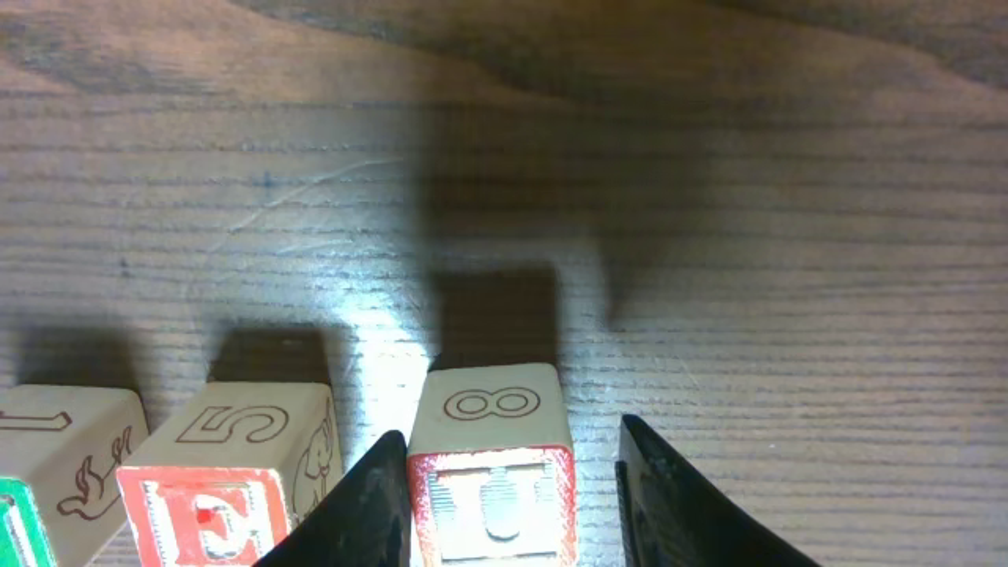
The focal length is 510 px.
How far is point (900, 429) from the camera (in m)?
0.123
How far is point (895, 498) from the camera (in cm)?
13.0
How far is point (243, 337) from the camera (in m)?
0.115
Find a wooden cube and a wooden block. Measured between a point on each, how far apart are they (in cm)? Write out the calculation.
Wooden cube: pixel (492, 448), depth: about 9.1 cm
Wooden block: pixel (232, 471), depth: about 9.1 cm
Offset in the image plane: about 4.7 cm
Depth offset = 9.1 - 9.1 = 0.0 cm
Distance = sqrt(offset in the image plane^2 + depth offset^2) = sqrt(4.7^2 + 0.0^2) = 4.7 cm
